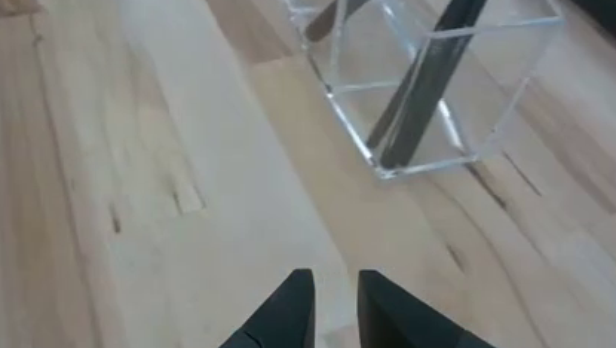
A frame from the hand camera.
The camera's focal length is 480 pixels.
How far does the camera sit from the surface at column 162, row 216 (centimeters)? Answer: around 20.0 cm
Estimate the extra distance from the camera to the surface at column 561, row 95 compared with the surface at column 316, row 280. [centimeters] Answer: around 8.1 cm
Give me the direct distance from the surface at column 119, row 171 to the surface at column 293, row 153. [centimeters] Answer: around 7.9 cm
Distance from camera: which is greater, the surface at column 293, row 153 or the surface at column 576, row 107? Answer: the surface at column 576, row 107
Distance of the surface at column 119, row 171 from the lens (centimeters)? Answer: around 21.2 cm
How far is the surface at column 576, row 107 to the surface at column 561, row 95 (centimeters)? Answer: around 1.0 cm
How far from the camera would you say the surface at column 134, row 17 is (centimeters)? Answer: around 28.0 cm
